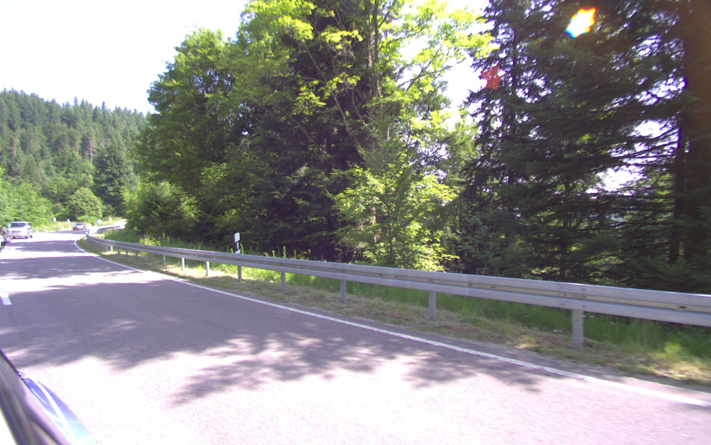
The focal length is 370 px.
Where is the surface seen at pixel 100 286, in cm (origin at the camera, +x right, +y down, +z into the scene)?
(-671, 163, 964)

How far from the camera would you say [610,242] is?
6.93 meters

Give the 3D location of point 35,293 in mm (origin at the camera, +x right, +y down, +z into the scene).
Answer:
(-7534, 1615, 8583)

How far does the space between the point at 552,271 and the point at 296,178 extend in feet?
37.1

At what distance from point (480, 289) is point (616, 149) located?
24653mm

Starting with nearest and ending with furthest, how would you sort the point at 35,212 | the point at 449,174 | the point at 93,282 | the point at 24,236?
the point at 93,282 → the point at 449,174 → the point at 24,236 → the point at 35,212

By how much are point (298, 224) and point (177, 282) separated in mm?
6755

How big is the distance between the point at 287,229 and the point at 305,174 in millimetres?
2413

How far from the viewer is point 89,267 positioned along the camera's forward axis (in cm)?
1429

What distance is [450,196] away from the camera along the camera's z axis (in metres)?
19.0

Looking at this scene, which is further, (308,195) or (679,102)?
(308,195)

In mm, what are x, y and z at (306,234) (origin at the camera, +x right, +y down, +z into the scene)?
(-2103, 484, 15847)

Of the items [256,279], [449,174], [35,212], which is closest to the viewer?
[256,279]

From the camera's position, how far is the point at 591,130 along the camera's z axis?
7.34 m

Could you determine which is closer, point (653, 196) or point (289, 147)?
point (653, 196)

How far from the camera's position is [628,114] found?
7.25 m

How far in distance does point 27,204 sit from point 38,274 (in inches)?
2797

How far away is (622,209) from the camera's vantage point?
10.1 m

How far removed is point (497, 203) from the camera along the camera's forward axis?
26.8 meters

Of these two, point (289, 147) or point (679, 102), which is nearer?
point (679, 102)

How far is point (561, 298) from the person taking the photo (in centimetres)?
2699

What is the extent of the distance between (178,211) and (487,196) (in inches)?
1154

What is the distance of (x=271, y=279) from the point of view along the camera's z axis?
1163 centimetres
